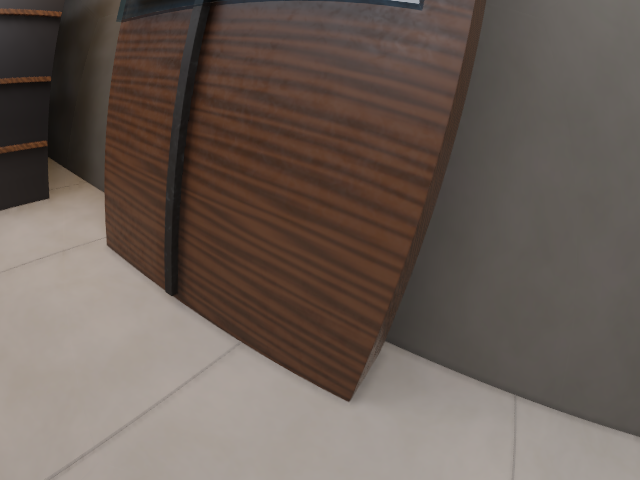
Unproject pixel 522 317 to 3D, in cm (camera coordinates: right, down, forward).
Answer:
(83.8, 32.1, 115.3)

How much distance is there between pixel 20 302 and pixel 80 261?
0.460 metres

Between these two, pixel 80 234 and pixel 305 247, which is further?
pixel 80 234

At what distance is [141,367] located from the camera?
100.7 centimetres

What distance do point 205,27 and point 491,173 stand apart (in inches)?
46.69

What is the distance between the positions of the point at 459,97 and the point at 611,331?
1.164 metres

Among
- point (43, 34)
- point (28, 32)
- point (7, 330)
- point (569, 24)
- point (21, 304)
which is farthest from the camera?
point (43, 34)

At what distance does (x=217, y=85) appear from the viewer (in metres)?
1.008

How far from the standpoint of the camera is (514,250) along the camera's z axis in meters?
1.115

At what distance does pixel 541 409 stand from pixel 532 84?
4.607ft

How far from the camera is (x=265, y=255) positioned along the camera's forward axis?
1.093 m

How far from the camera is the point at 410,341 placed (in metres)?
1.423

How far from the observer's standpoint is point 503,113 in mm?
1007

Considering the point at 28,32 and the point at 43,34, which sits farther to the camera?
the point at 43,34

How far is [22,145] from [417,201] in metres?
2.630

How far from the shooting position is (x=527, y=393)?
3.941 feet

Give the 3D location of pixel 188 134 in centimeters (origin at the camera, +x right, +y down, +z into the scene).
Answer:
(-49.6, -39.8, 112.6)

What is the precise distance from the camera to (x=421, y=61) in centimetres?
70.8

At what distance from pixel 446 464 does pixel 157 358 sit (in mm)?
1108

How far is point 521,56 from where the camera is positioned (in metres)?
0.909

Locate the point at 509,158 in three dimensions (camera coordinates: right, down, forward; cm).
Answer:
(69.7, -30.0, 104.2)

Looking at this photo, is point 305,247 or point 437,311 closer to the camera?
point 305,247

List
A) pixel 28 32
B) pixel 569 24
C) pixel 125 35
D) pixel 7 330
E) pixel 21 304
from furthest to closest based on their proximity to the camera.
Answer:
1. pixel 28 32
2. pixel 125 35
3. pixel 21 304
4. pixel 7 330
5. pixel 569 24
